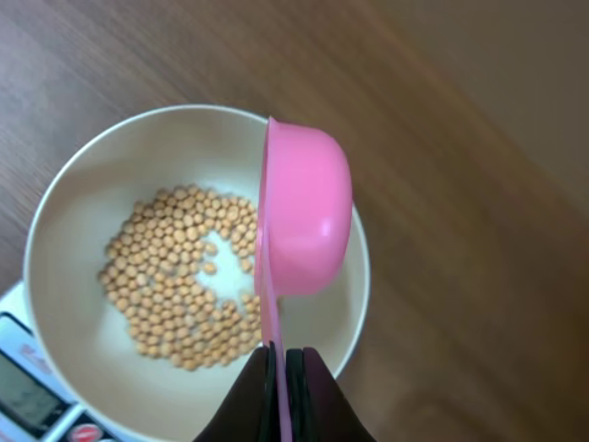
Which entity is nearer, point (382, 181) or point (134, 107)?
point (134, 107)

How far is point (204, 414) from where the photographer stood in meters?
0.200

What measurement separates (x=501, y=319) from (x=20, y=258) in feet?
1.315

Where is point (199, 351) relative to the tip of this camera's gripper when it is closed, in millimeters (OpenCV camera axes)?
(-55, 43, 141)

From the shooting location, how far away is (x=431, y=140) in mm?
402

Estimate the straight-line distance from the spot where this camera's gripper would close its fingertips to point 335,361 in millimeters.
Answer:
123

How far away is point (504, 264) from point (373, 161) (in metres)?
0.169

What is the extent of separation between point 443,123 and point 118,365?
1.205 ft

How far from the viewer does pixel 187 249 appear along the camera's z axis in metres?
0.244

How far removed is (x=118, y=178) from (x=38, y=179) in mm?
90

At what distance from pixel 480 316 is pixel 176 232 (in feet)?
0.945

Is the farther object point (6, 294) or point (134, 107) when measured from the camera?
point (134, 107)

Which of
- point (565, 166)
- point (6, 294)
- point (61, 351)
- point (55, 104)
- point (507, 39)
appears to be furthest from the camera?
point (565, 166)

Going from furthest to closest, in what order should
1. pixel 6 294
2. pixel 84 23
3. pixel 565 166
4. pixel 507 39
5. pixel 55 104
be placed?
pixel 565 166 > pixel 507 39 > pixel 84 23 > pixel 55 104 > pixel 6 294

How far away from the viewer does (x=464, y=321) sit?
36.4 cm

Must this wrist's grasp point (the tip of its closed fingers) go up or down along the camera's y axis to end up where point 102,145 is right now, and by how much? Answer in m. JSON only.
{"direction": "up", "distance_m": 0.072}

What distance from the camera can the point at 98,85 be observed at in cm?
29.8

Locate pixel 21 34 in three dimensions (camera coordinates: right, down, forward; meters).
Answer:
(-0.202, -0.137, 0.287)

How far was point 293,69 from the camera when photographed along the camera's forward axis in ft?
1.196

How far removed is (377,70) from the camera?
399 mm

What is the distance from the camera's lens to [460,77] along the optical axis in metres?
0.436

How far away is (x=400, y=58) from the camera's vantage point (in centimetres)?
41.5

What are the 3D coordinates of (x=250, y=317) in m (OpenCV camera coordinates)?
(-0.027, 0.060, 0.250)

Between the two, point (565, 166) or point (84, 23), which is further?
point (565, 166)

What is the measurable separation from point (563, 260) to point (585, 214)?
0.074m

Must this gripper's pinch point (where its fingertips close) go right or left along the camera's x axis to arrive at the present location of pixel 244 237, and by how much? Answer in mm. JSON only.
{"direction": "left", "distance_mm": 30}

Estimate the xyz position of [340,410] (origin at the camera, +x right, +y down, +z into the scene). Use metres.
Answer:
(0.007, 0.030, 0.063)
